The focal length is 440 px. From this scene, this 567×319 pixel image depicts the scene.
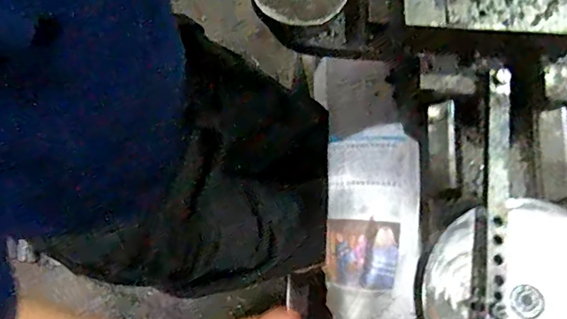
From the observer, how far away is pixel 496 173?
0.445 m

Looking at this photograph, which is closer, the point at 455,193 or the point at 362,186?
the point at 455,193

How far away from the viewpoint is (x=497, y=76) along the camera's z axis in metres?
0.469

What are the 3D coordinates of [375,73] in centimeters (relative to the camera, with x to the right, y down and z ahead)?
(11.3, -10.9, 58.3)

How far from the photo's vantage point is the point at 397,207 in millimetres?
549

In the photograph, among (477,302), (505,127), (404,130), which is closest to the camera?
(477,302)

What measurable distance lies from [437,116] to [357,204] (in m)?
0.146

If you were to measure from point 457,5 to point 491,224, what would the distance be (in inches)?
8.07

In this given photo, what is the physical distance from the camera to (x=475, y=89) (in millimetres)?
473

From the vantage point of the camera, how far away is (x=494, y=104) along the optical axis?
1.526 feet

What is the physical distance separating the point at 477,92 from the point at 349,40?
0.139 meters

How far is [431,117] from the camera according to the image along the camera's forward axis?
489 mm

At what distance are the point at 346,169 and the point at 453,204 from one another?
0.154 metres

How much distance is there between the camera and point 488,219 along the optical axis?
0.439 metres

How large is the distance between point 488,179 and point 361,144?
0.567ft

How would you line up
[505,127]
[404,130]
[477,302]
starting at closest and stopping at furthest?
[477,302] < [505,127] < [404,130]

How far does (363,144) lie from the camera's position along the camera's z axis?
1.918 ft

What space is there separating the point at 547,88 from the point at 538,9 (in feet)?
0.305

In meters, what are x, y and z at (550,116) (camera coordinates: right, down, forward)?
(0.279, -0.044, 0.503)

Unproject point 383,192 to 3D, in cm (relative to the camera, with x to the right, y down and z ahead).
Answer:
(12.0, 4.2, 55.9)

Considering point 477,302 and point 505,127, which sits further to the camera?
point 505,127

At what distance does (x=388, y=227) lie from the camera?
546mm

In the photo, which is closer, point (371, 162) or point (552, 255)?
point (552, 255)
